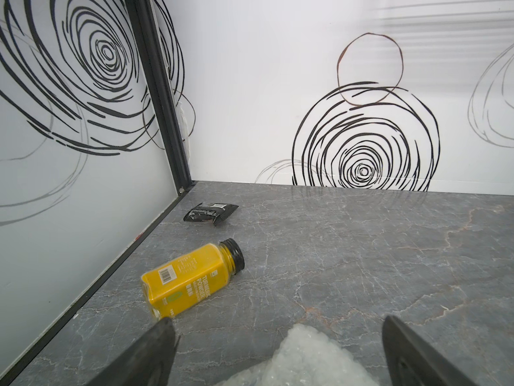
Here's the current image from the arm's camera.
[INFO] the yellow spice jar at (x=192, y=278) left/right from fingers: Left by 0.088 meters
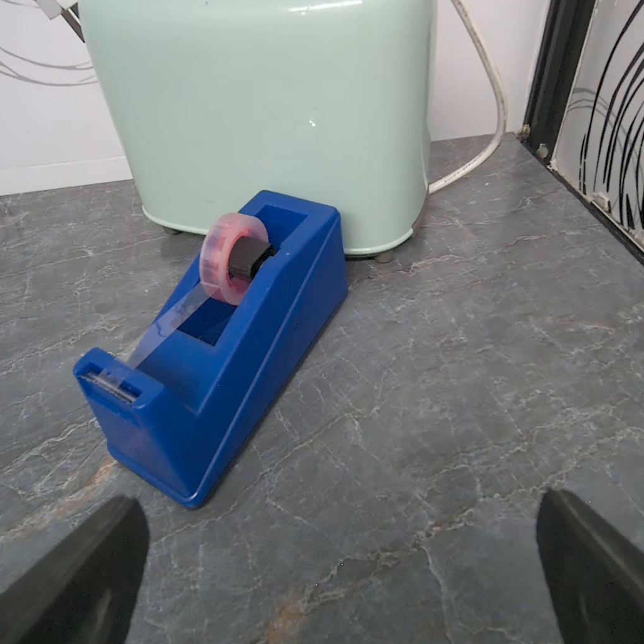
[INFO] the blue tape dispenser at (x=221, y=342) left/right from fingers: Left by 0.058 meters
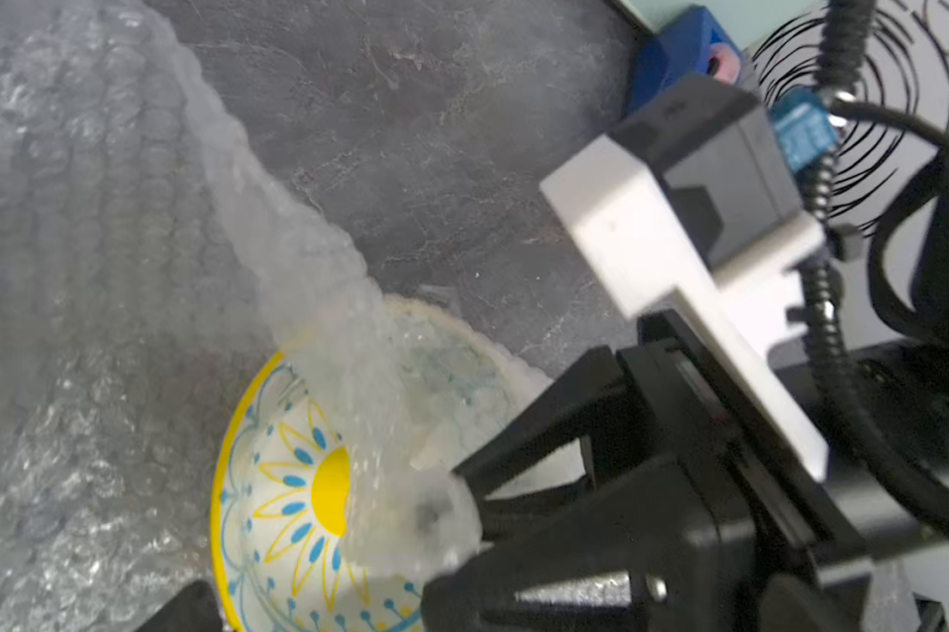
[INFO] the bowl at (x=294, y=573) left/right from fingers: Left by 0.064 meters
